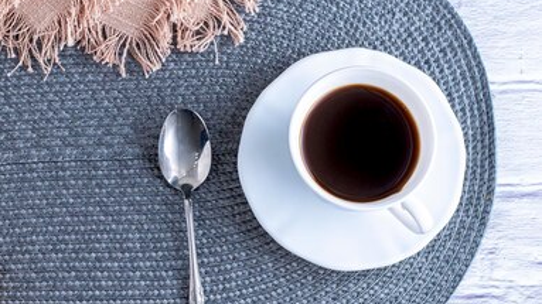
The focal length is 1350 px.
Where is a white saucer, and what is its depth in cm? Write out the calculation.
Pixel: (314, 212)
Edges: (241, 144), (453, 209)
Apparent size = √((453 - 241)² + (209 - 144)²) = 222 px
Real size ≈ 12.2 cm
Distance = focal length · real size / apparent size = 1350 · 12.2 / 222 = 74.2 cm
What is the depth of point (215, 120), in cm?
77.5
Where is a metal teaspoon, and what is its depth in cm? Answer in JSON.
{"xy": [188, 178], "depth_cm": 76.6}
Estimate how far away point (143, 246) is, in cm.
77.3
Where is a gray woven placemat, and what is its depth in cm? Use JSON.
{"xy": [92, 198], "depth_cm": 77.8}
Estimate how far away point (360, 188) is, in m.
0.717
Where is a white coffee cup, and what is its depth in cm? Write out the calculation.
Pixel: (425, 133)
Edges: (326, 75), (430, 229)
Apparent size = √((430 - 326)² + (229 - 75)²) = 186 px
Real size ≈ 9.8 cm
Distance = focal length · real size / apparent size = 1350 · 9.8 / 186 = 71.1 cm
